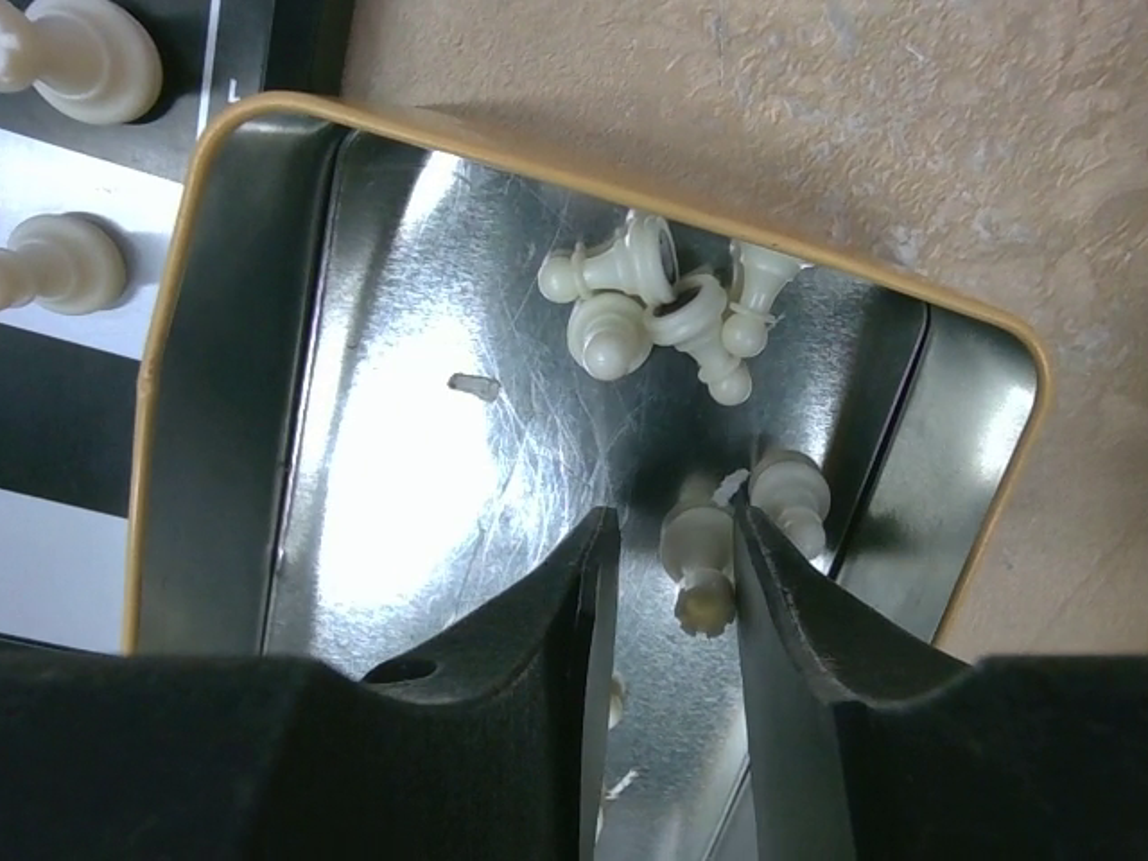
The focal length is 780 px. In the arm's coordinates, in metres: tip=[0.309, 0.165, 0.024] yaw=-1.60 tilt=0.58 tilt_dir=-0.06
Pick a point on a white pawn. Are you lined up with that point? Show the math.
White pawn: pixel (58, 268)
Where the gripper would land: (675, 521)
Offset right in the picture ≈ -0.094 m
Offset up in the picture ≈ 0.050 m
Picture right, in the arm's axes = (cos(yaw), sin(yaw)) = (cos(-1.60), sin(-1.60)) = (-0.029, -1.000)
Picture up, in the arm's axes = (-sin(yaw), cos(yaw)) = (1.000, -0.029)
Move = offset right * picture right + offset up * picture up = -0.094 * (-0.029, -1.000) + 0.050 * (1.000, -0.029) = (0.053, 0.093) m
Target = tip + move = (0.309, 0.165) + (0.053, 0.093) = (0.362, 0.258) m
Distance to move = sqrt(0.053^2 + 0.093^2) = 0.107 m
Lined up (within 0.02 m)? 0.107 >= 0.02, so no
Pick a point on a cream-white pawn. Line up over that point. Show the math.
Cream-white pawn: pixel (682, 321)
Where the gripper would land: (675, 521)
Offset right in the picture ≈ 0.002 m
Offset up in the picture ≈ 0.038 m
Picture right, in the arm's axes = (cos(yaw), sin(yaw)) = (cos(-1.60), sin(-1.60)) = (-0.029, -1.000)
Picture up, in the arm's axes = (-sin(yaw), cos(yaw)) = (1.000, -0.029)
Move = offset right * picture right + offset up * picture up = 0.002 * (-0.029, -1.000) + 0.038 * (1.000, -0.029) = (0.038, -0.003) m
Target = tip + move = (0.309, 0.165) + (0.038, -0.003) = (0.347, 0.162) m
Distance to move = sqrt(0.038^2 + (-0.003)^2) = 0.038 m
Lined up before moving (within 0.02 m)? 0.038 >= 0.02, so no
